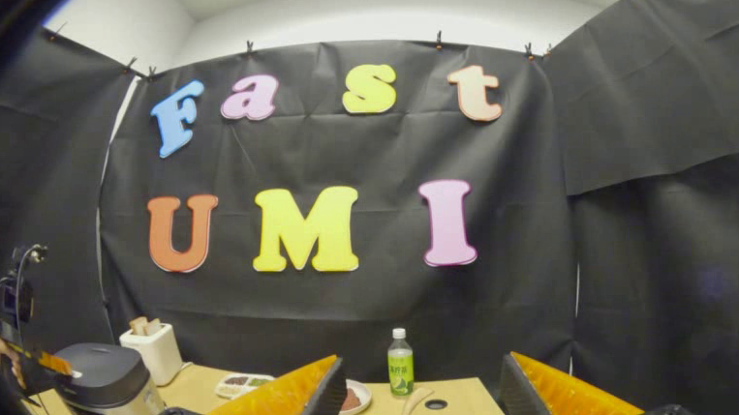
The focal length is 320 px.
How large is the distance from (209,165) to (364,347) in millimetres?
904

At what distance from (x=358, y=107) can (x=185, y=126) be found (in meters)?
0.703

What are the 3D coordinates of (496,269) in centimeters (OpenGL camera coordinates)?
(40.6, -22.3, -92.2)

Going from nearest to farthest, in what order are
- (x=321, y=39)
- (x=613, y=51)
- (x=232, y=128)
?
(x=613, y=51)
(x=232, y=128)
(x=321, y=39)

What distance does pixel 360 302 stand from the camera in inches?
36.63

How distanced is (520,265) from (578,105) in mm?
701

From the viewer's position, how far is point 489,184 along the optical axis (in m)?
0.979

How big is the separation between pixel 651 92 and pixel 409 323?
110.4cm

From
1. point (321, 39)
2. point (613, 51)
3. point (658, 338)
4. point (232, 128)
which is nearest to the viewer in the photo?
point (658, 338)

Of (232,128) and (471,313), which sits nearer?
(471,313)

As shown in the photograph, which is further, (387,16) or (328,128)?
(387,16)

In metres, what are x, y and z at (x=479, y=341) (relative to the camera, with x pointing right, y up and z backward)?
(0.346, -0.490, -0.867)

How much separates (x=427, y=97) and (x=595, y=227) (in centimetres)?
80.1

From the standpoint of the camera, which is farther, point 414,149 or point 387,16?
point 387,16

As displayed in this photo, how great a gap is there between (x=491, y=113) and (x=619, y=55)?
0.564 m

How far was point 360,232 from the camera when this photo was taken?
996 millimetres

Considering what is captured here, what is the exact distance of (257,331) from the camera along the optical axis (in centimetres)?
91.1

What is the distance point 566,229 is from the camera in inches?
35.61

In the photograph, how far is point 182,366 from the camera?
74.8 centimetres

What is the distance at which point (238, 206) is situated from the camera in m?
1.028

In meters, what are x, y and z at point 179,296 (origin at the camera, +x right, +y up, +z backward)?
(-0.690, -0.327, -0.917)

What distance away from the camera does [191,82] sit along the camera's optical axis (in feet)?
3.634

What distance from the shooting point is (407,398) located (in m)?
0.634
